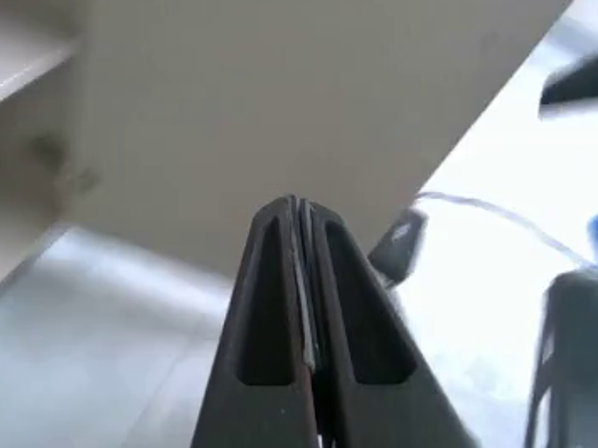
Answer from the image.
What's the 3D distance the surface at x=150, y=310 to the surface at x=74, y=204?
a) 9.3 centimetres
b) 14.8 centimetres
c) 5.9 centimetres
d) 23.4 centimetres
d)
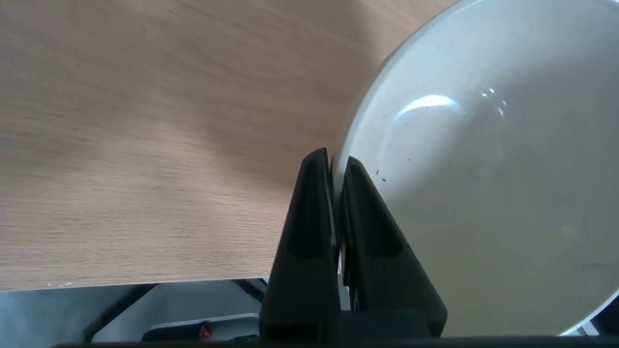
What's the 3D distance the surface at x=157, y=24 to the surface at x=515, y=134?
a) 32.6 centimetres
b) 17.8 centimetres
b)
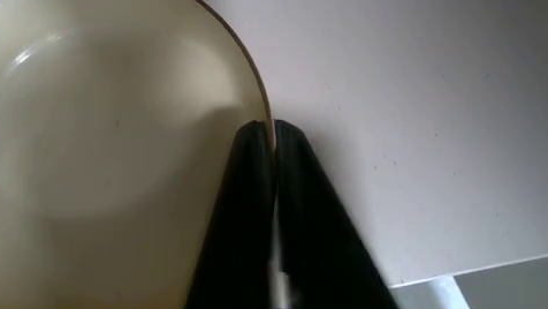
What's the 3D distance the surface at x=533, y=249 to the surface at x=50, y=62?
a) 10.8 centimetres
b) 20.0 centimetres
b)
